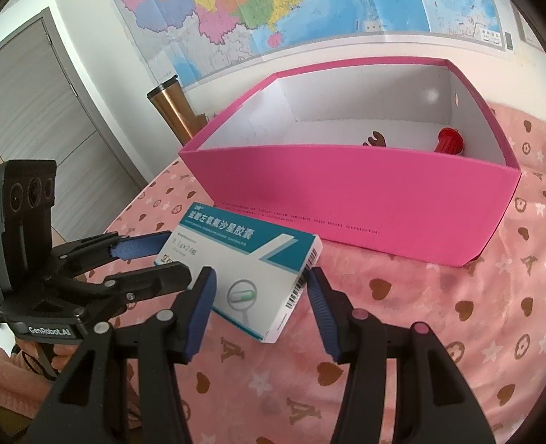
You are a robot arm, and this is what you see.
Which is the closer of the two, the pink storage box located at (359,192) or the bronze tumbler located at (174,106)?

pink storage box

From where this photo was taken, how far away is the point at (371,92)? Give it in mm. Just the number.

271

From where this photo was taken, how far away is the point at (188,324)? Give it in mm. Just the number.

71

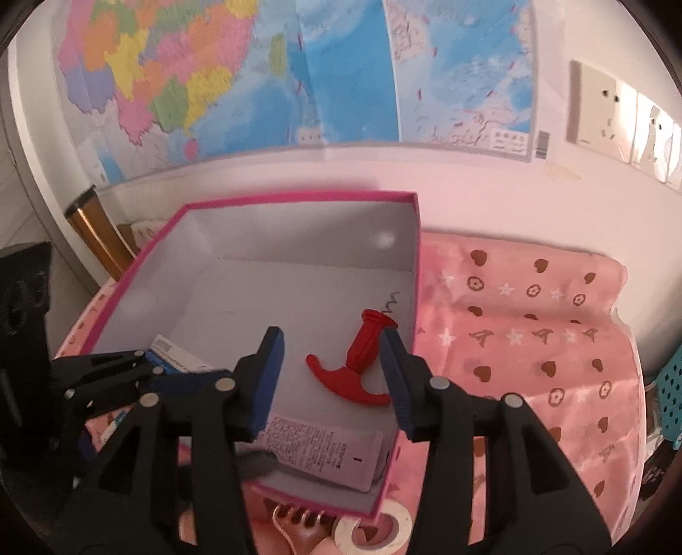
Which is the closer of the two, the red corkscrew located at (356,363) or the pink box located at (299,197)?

red corkscrew

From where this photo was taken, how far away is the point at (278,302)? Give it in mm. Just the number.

302

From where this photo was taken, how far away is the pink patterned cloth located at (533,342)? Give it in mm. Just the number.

206

